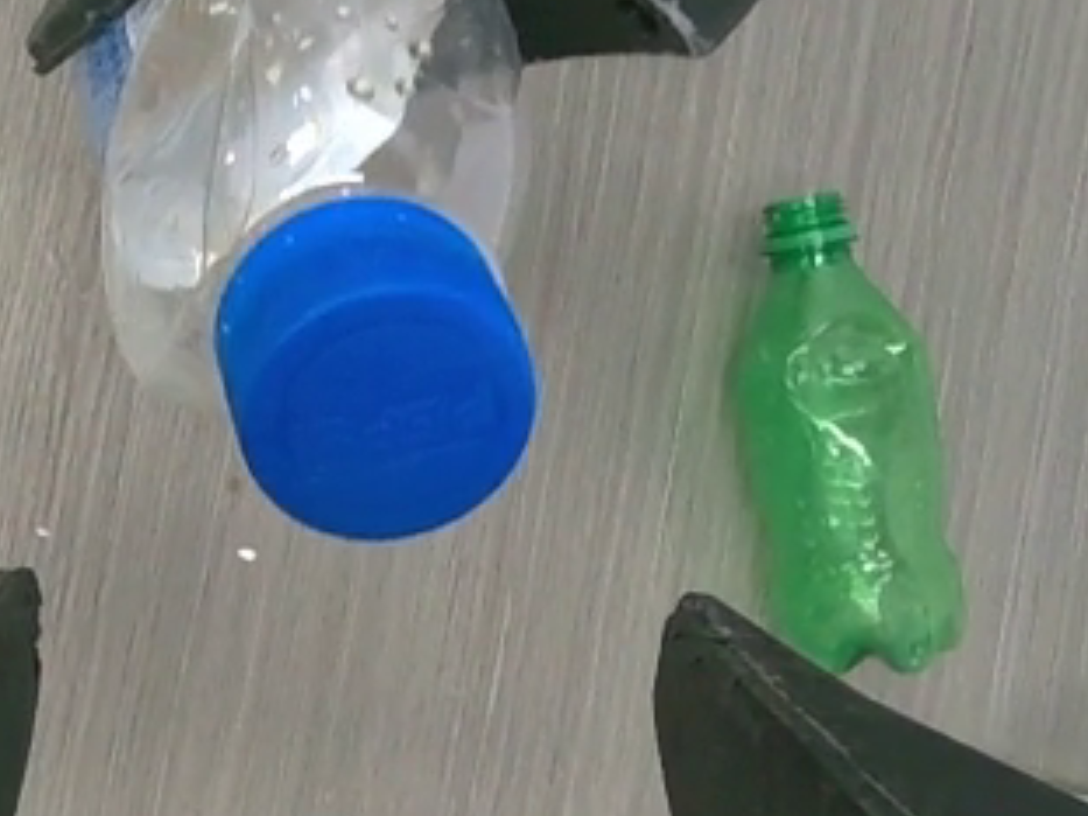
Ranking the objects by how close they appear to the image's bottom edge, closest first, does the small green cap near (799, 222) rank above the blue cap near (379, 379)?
no
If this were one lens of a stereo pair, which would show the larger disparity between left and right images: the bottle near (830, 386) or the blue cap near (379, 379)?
the blue cap
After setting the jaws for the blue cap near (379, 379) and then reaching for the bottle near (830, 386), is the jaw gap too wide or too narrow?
too narrow
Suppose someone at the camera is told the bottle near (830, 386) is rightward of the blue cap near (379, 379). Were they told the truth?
yes
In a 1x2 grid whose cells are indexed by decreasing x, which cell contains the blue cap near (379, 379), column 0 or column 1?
column 1
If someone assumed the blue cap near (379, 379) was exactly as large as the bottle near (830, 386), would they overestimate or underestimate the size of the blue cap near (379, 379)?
overestimate
